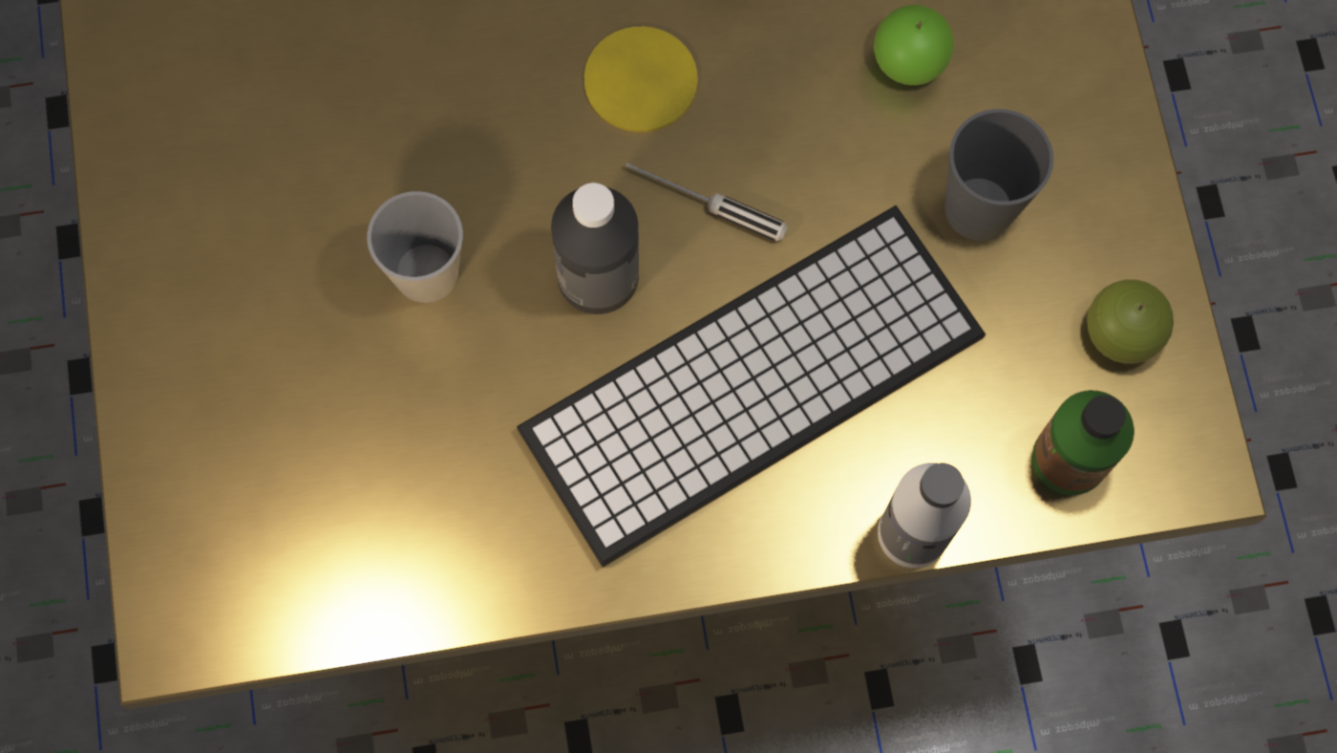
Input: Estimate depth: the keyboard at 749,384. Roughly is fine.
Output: 1.6 meters
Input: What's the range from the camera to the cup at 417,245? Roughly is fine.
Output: 1.6 meters
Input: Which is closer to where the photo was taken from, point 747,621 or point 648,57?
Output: point 648,57
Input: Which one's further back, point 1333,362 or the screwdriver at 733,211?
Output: point 1333,362
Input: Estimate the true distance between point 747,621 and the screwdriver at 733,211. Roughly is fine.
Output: 0.7 meters
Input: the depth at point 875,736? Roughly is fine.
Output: 2.2 meters
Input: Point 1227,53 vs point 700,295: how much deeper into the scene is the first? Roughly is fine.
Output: 0.8 meters
